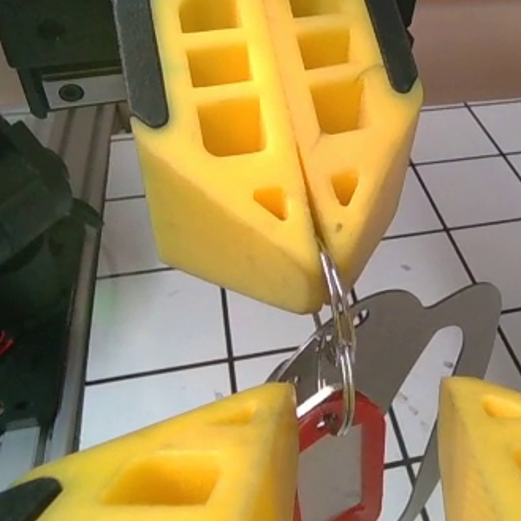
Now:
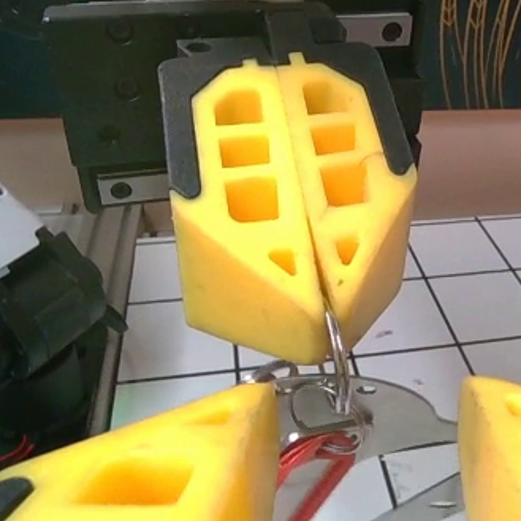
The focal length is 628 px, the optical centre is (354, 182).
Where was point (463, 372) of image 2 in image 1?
[451, 257]
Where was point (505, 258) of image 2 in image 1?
[496, 144]
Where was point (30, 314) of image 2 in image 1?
out of view
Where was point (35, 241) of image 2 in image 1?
out of view
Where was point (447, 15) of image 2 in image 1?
out of view
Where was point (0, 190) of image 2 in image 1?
out of view
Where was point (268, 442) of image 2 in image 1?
on the gripper
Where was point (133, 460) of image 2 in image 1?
on the gripper
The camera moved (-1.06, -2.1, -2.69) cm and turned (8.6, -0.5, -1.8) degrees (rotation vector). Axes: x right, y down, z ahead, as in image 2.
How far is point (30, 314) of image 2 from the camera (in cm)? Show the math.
Match in image 1: out of view, so can't triangulate
Depth by eye ≈ 39.3 cm
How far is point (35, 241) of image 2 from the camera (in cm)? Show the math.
Match in image 1: out of view, so can't triangulate
Depth by eye ≈ 41.7 cm
